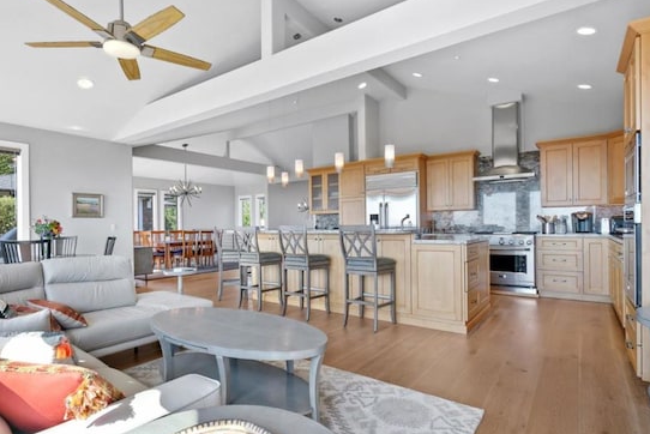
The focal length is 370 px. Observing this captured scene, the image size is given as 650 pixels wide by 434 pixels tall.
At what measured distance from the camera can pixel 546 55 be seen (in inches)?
177

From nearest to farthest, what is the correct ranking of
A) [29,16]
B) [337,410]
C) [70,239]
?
[337,410] < [29,16] < [70,239]

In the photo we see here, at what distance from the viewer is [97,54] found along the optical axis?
14.5 feet

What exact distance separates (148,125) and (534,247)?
19.9 ft

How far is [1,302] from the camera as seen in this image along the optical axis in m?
2.10

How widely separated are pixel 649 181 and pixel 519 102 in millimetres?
4122

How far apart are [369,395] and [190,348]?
1177mm

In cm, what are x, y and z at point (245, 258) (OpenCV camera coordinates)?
(-106, 55, 491)

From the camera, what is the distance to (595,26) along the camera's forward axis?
365cm

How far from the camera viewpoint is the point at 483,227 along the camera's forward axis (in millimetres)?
6506

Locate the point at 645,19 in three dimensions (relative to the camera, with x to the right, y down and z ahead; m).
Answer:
(2.03, -1.25, 2.50)

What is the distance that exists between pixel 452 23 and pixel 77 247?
6.16m

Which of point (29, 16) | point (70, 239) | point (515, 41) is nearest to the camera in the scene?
point (29, 16)

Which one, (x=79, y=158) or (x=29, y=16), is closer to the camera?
(x=29, y=16)

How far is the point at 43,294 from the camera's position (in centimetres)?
283

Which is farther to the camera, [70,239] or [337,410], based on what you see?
[70,239]

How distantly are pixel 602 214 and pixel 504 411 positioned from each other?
4.70 meters

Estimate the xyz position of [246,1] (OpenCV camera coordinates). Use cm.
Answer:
(-87, -238, 414)

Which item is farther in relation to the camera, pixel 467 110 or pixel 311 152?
pixel 311 152

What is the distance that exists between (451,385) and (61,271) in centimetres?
311

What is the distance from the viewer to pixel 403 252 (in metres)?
4.20

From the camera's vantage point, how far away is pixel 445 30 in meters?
2.96

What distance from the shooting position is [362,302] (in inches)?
157
